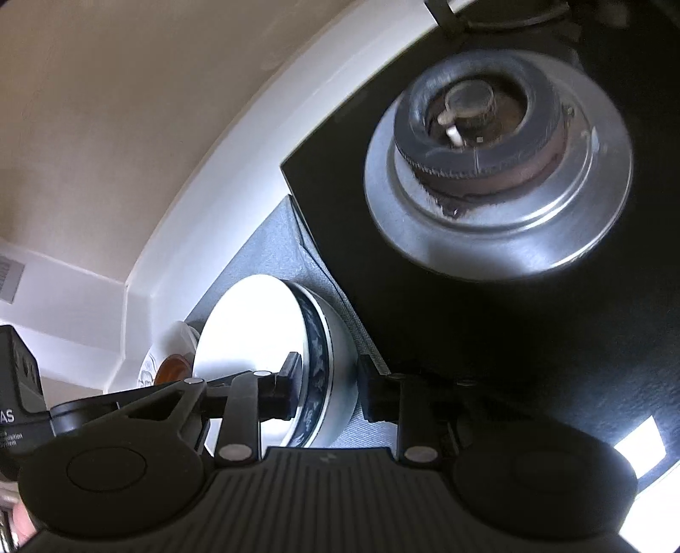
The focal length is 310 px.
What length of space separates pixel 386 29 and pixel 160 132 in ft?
1.038

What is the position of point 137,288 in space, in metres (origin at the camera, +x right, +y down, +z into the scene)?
(-0.341, 0.011, 0.499)

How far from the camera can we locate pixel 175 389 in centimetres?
8.1

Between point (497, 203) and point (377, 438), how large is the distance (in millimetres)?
145

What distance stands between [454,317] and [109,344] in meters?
0.492

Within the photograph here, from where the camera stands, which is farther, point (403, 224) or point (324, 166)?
point (324, 166)

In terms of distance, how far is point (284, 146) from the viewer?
35.3 centimetres

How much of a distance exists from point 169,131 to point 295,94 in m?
0.170

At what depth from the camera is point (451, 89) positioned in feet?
0.566

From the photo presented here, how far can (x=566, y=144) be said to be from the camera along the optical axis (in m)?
0.133

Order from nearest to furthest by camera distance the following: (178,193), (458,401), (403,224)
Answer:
1. (458,401)
2. (403,224)
3. (178,193)

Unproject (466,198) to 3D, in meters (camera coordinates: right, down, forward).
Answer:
(0.081, -0.049, 0.169)

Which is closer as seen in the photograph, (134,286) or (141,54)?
(141,54)

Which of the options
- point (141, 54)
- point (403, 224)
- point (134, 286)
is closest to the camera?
point (403, 224)

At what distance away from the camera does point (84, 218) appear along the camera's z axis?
1.225 ft

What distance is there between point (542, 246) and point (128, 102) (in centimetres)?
43.7

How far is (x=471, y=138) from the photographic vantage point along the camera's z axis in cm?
16.0

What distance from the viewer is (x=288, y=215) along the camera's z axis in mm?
294

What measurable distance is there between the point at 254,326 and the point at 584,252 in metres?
0.199

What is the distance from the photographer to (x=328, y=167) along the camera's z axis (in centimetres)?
28.5

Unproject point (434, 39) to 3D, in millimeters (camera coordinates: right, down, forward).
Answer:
(111, -251, 244)

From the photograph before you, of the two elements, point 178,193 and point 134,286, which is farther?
point 134,286

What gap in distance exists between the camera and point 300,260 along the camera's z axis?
0.264 m
